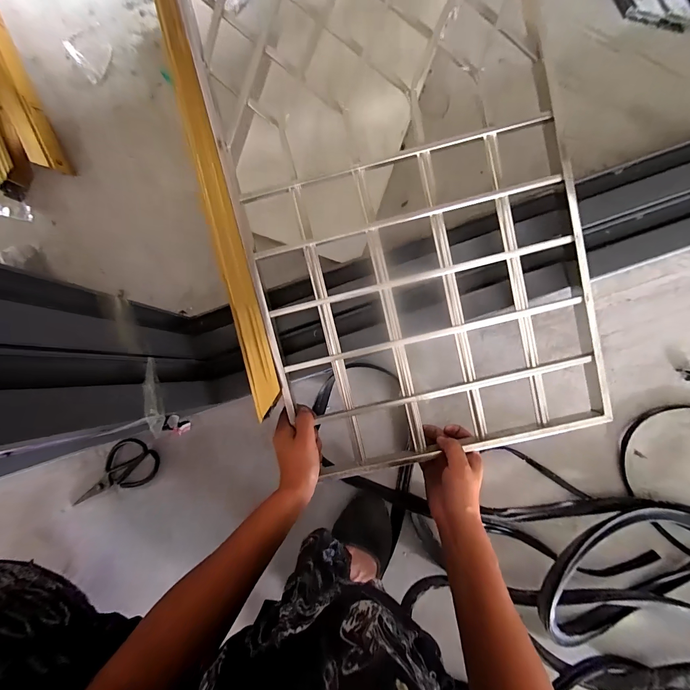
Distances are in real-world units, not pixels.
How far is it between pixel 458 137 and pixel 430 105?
148mm

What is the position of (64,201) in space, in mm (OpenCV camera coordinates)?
(-469, -241, 551)

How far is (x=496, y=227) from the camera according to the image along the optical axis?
0.432 m

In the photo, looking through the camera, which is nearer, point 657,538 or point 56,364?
point 56,364

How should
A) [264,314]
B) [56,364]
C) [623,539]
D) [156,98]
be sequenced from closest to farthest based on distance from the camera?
[56,364]
[264,314]
[623,539]
[156,98]

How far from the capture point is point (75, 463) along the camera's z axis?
1.850 feet

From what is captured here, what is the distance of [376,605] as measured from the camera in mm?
198

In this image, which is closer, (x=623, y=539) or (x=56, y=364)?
(x=56, y=364)

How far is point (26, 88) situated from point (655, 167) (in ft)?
3.240

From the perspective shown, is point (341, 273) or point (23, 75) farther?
point (23, 75)

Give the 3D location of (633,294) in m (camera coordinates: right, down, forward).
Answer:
(0.443, -0.078, 0.505)

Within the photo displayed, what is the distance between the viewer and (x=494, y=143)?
411mm

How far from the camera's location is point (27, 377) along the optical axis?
269 millimetres

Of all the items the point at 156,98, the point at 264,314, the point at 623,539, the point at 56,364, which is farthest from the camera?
the point at 156,98

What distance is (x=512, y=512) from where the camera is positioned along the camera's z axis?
0.520 m

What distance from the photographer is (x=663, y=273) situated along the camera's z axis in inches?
19.70

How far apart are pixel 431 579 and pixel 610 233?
57.7 cm

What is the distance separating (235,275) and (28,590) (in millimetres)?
375

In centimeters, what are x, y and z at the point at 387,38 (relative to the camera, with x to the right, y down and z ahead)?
(6.0, -43.6, 46.9)

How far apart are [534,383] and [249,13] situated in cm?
72.6

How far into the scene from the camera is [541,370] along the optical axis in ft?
1.432

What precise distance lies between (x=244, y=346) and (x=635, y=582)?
698 millimetres

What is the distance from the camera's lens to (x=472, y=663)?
0.351m
